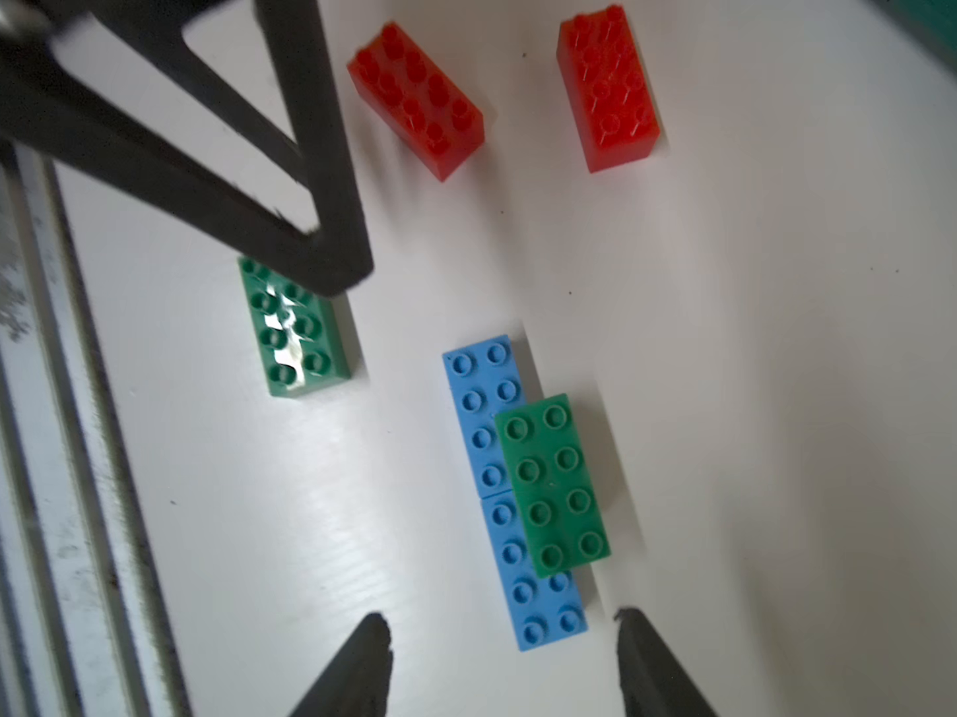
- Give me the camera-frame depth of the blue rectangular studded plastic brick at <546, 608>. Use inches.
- Roughly 8 inches
